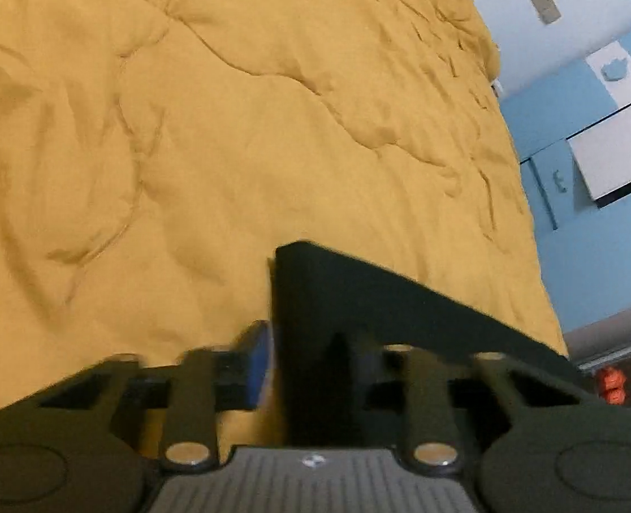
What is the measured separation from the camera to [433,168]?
0.363m

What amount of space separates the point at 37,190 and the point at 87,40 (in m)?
0.083

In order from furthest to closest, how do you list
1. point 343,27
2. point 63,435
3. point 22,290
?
point 343,27
point 22,290
point 63,435

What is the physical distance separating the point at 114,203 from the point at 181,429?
10.4 cm

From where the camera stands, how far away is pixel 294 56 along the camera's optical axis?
0.276m

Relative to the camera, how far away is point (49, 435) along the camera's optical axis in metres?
0.059

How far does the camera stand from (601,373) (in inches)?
55.43

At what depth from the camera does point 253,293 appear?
0.176 m

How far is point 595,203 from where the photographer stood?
136.9 centimetres

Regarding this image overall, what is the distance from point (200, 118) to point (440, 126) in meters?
0.317

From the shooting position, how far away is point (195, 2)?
221mm

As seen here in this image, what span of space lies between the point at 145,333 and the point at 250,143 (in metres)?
0.116

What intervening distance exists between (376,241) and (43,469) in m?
0.223

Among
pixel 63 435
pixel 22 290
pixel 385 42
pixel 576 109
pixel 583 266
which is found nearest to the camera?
pixel 63 435

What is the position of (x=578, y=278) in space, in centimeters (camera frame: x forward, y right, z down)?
(134.6, 97.5, 9.6)

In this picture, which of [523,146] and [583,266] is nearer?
[583,266]

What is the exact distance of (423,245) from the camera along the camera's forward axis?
288 mm

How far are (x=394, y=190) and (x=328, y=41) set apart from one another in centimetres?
14.6

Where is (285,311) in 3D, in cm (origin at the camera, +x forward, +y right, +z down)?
(17.1, -1.2, 2.2)

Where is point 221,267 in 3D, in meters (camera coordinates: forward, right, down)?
(0.171, -0.038, 0.005)

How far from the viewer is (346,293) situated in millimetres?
170

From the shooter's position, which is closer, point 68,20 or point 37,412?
point 37,412

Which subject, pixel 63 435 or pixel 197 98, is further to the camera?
pixel 197 98
